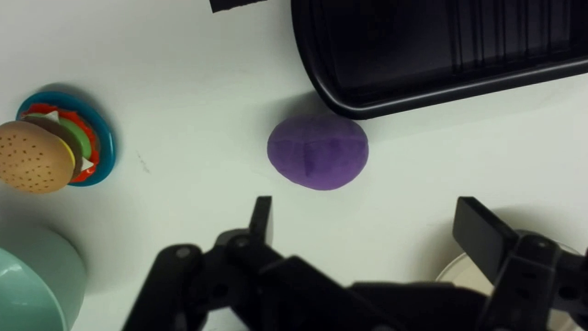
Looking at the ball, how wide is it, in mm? 82 mm
